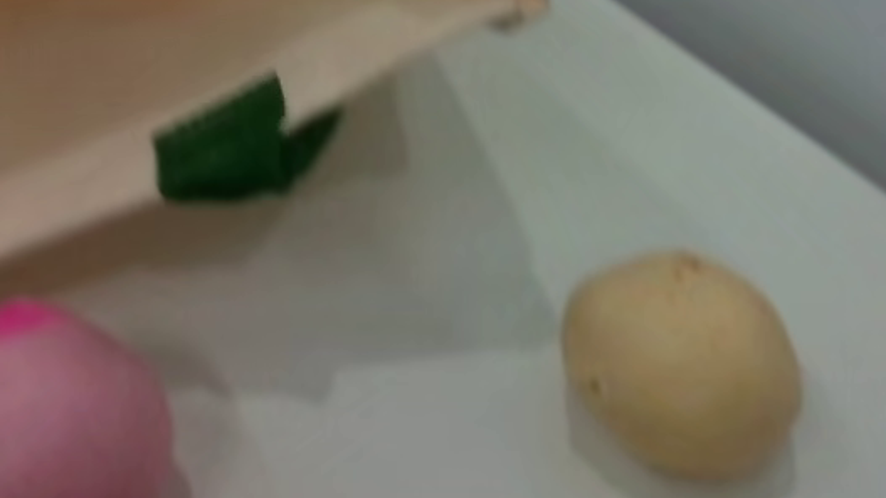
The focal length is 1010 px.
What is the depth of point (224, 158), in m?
0.295
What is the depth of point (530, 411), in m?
0.313
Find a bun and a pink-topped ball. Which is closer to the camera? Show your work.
Bun: pixel (681, 362), depth ≈ 27.2 cm
Pink-topped ball: pixel (19, 426), depth ≈ 23.2 cm
Depths: 23.2 < 27.2
Closer to the camera: pink-topped ball
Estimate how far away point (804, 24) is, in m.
0.444
